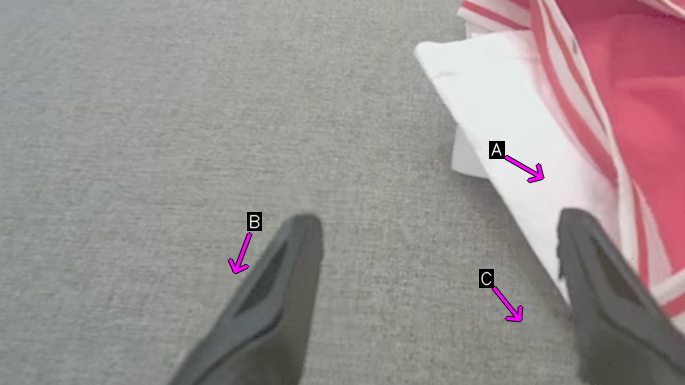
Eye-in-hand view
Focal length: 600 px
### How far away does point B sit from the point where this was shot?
That's 7.3 inches.

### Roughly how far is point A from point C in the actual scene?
~1.7 inches

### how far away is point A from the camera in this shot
Maybe 6.9 inches.

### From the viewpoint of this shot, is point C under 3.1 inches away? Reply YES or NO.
NO

